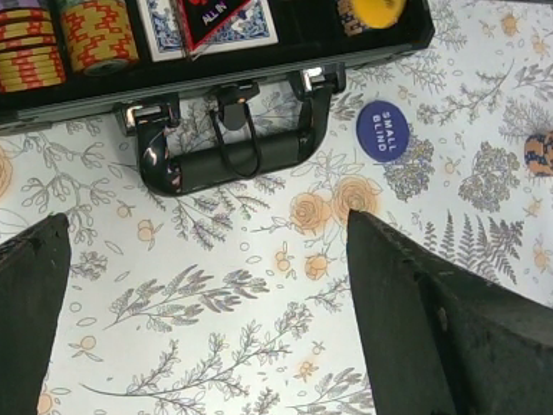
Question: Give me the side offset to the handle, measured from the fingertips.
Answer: Left by 1.8 cm.

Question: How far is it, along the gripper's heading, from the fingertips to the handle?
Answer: 13.6 cm.

